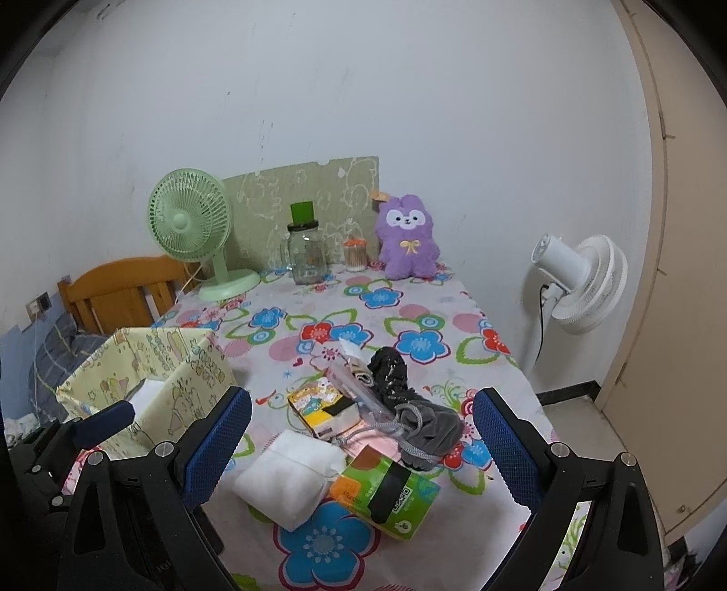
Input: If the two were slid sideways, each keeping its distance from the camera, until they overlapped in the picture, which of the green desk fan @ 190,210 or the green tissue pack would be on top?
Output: The green tissue pack
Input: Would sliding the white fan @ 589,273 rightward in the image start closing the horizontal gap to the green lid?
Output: No
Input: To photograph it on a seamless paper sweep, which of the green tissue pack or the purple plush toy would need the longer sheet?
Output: The purple plush toy
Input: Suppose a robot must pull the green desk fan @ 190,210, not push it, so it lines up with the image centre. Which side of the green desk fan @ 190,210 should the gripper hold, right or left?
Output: Right
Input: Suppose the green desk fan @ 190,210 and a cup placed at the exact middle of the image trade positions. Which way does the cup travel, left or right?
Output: Left
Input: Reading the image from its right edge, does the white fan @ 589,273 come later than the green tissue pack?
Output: No
